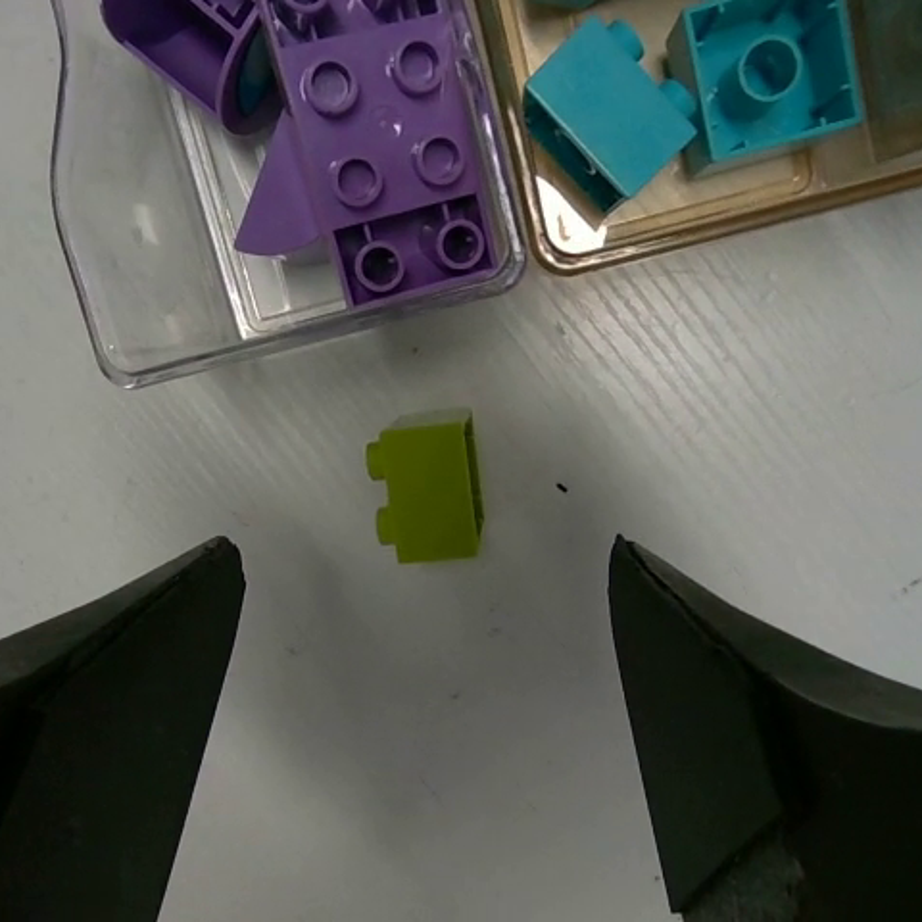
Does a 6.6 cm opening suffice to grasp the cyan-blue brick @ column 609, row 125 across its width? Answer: Yes
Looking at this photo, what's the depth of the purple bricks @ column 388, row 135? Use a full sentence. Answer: Along the camera's viewing axis, the purple bricks @ column 388, row 135 are 13.6 cm out.
